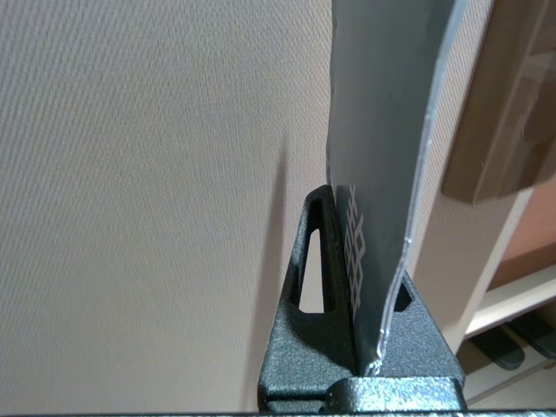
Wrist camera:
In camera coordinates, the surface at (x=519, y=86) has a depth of 16 centimetres.
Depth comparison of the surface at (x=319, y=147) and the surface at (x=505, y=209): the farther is the surface at (x=505, y=209).
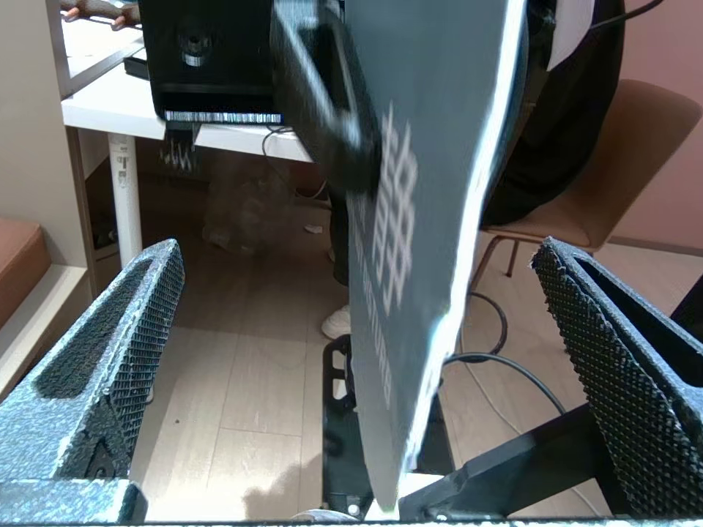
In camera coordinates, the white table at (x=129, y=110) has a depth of 68 centimetres.
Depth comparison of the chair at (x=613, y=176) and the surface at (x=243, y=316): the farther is the surface at (x=243, y=316).
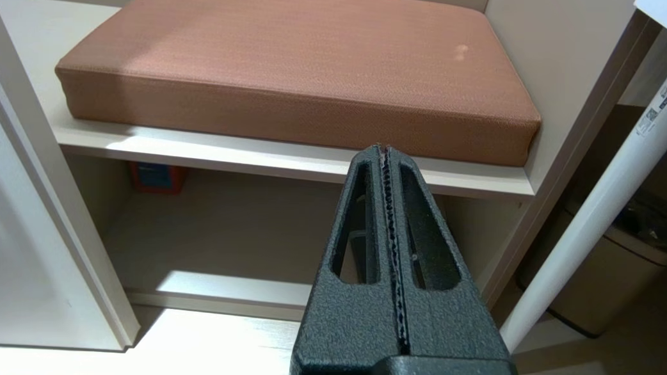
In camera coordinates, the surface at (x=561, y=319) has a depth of 90 centimetres.
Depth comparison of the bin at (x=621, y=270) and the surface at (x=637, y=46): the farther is the bin at (x=621, y=270).
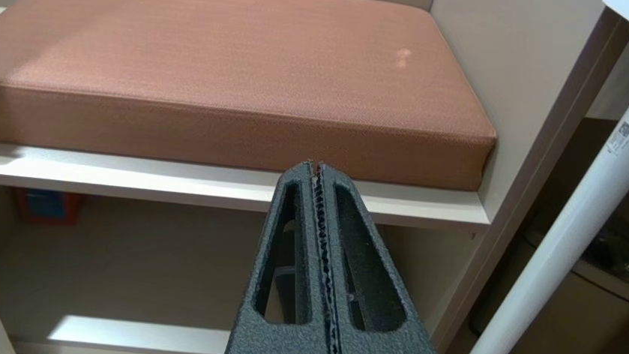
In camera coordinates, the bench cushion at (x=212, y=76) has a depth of 60 centimetres.
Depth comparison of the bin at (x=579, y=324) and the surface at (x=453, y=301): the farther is the bin at (x=579, y=324).
